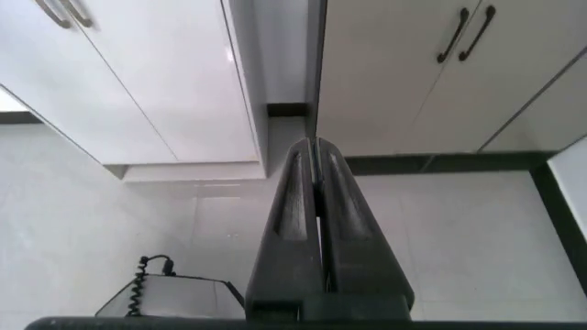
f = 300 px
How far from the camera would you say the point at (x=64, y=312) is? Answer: 95.9cm
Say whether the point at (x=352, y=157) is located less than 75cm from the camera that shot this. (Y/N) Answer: N
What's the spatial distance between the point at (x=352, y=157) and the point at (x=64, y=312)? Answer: 107.1cm
